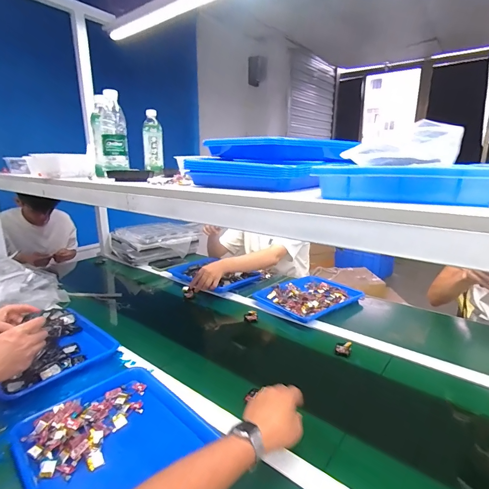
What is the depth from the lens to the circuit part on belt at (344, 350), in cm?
81.5
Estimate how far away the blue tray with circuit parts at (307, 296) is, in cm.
111.8
